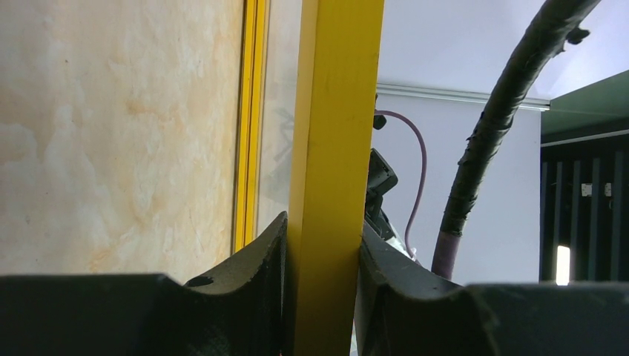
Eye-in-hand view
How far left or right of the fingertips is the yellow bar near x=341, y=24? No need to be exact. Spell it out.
six millimetres right
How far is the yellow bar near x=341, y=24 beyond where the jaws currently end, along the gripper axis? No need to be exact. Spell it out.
six millimetres
